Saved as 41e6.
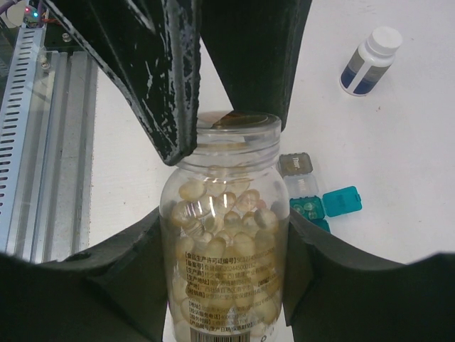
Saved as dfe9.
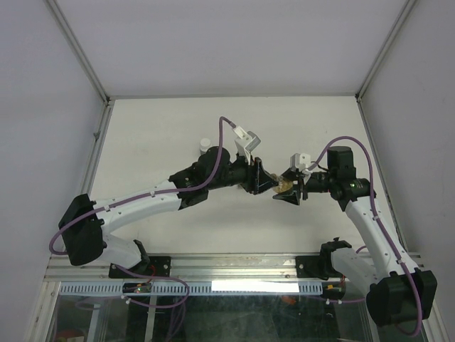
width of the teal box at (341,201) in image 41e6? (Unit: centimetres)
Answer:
That'd be about 2.8cm.
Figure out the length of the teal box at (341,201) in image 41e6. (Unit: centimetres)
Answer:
It comes to about 4.0cm.
